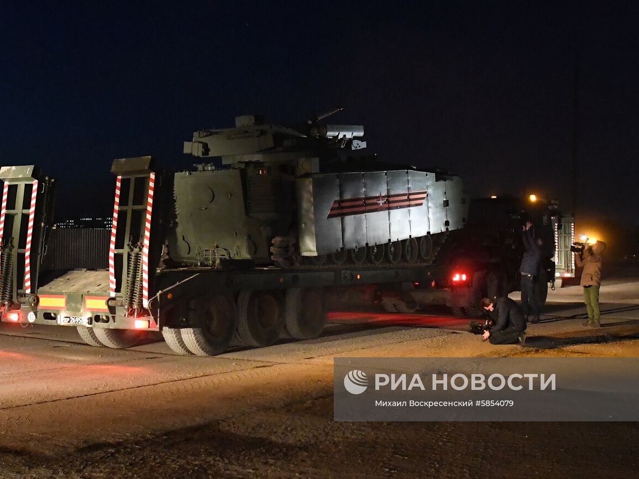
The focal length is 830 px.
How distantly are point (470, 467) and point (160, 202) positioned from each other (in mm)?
6822

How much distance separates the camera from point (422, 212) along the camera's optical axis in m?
17.6

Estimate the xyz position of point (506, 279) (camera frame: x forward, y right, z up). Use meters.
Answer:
(20.42, 4.62, -0.99)

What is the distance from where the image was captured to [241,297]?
44.6ft

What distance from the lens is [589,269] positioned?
15.9 m

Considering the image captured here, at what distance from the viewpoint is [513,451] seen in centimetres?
670

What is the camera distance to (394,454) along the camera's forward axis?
21.9 feet

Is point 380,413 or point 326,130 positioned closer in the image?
point 380,413

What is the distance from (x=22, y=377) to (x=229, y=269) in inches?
146

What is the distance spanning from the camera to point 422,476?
6027 millimetres

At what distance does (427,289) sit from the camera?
18274 millimetres

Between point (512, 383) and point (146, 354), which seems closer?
point (512, 383)

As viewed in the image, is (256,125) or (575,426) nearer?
(575,426)

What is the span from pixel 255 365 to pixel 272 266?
3.55 meters

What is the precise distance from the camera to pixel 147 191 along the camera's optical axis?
11.7 meters

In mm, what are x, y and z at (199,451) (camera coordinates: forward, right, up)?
(6768, -974, -1725)

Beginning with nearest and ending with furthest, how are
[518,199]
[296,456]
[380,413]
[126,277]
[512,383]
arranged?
1. [296,456]
2. [380,413]
3. [512,383]
4. [126,277]
5. [518,199]

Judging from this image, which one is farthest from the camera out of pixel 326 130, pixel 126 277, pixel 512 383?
pixel 326 130

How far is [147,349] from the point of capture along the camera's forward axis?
547 inches

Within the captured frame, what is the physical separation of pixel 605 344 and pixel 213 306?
6.28 m

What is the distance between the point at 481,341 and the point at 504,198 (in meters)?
7.61

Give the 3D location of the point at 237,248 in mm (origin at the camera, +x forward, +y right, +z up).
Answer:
(14887, -1457, -157)

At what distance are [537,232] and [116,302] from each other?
12816 mm
